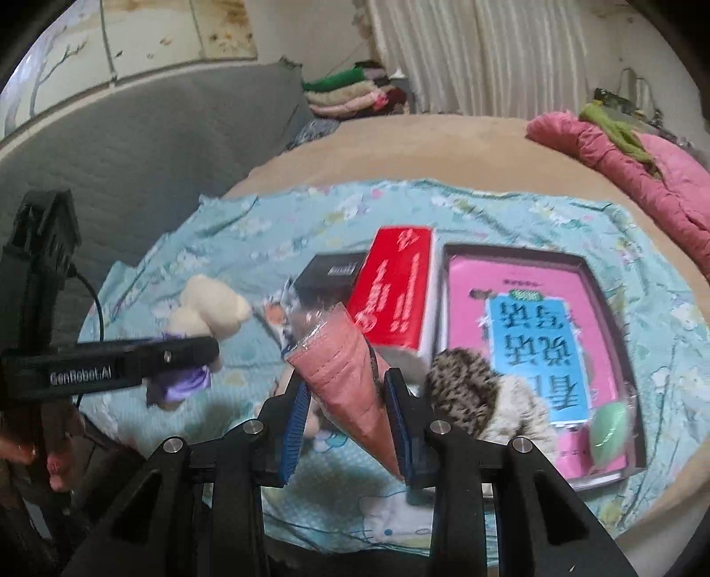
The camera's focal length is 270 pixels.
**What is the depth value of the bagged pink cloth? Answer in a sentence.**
In camera coordinates, the bagged pink cloth has a depth of 0.113 meters.

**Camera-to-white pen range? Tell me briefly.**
No white pen in view, so I can't say.

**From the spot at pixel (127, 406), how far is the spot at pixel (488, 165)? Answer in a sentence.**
The distance separating the spot at pixel (127, 406) and the spot at pixel (488, 165) is roughly 0.966 meters.

